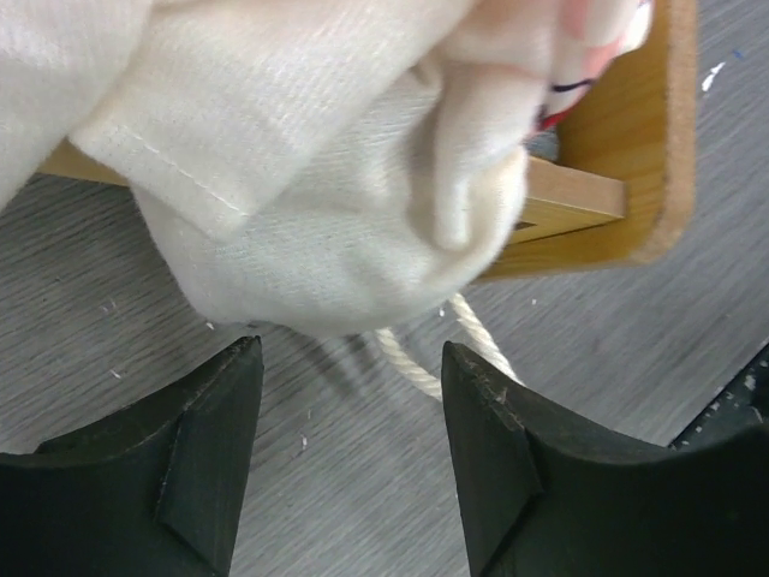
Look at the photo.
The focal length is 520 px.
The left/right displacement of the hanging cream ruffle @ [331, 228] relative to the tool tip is 0.3 centimeters to the left.
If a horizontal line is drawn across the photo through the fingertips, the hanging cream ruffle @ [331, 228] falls above it.
